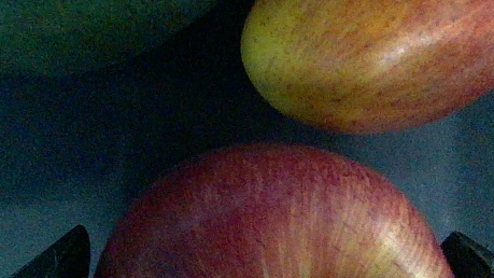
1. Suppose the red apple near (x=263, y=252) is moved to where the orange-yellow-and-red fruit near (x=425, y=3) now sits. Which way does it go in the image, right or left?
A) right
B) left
A)
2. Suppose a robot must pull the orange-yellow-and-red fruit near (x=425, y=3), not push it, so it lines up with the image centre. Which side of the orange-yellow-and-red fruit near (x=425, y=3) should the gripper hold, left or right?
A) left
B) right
A)
